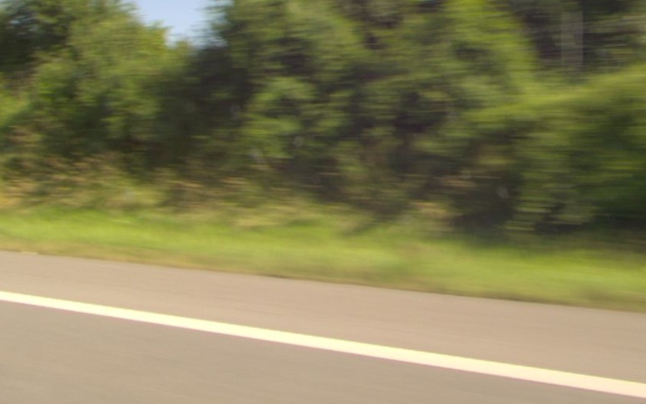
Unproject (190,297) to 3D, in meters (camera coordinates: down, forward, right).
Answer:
(0.94, 8.67, -1.35)

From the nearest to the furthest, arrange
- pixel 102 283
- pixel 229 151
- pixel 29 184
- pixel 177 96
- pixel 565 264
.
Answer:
pixel 102 283, pixel 565 264, pixel 229 151, pixel 177 96, pixel 29 184

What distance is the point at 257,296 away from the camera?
28.4ft

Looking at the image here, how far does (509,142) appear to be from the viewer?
12536mm

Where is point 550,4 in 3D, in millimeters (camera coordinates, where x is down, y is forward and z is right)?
(-3713, 15544, 4482)

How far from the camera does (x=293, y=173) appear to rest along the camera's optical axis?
1524 cm

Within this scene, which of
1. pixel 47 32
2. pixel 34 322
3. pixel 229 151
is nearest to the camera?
pixel 34 322

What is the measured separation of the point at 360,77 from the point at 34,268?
22.2 feet

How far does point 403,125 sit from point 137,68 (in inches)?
247

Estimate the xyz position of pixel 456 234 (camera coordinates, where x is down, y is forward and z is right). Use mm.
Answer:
(473, 12137, 2002)

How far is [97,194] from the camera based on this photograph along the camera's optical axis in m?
17.3

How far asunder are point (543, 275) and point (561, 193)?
2.48 metres

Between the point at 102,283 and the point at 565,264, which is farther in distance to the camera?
the point at 565,264

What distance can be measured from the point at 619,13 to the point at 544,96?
258 centimetres

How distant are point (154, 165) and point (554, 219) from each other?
9.38 m

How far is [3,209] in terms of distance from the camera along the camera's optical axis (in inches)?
732

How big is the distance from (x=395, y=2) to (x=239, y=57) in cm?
399

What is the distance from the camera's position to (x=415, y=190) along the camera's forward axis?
13.6m

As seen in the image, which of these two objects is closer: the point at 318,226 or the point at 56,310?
the point at 56,310

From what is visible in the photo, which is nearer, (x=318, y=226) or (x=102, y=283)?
(x=102, y=283)

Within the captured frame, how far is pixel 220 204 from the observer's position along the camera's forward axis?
1490cm

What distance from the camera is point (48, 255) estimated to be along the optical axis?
12331 mm

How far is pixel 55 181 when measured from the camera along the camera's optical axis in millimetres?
18200
